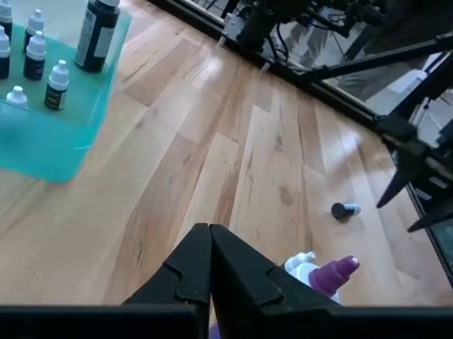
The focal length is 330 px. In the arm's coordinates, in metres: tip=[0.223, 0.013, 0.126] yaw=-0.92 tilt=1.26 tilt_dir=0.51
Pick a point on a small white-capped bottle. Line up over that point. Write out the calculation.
Small white-capped bottle: at (58, 79)
Going straight down, the gripper lands: below the image
Offset right in the image ≈ -0.104 m
Offset up in the image ≈ 0.224 m
Image right, in the arm's axes = (cos(yaw), sin(yaw)) = (cos(-0.92), sin(-0.92)) = (0.606, -0.796)
Image up, in the arm's axes = (-sin(yaw), cos(yaw)) = (0.796, 0.606)
Move = offset right × image right + offset up × image up = -0.104 × (0.606, -0.796) + 0.224 × (0.796, 0.606) = (0.115, 0.219) m
Goal = tip + move = (0.223, 0.013) + (0.115, 0.219) = (0.338, 0.232) m
Length of the move = √(0.115² + 0.219²) = 0.247 m
Lined up before the move (within 0.02 m)? 0.247 ≥ 0.02, so no
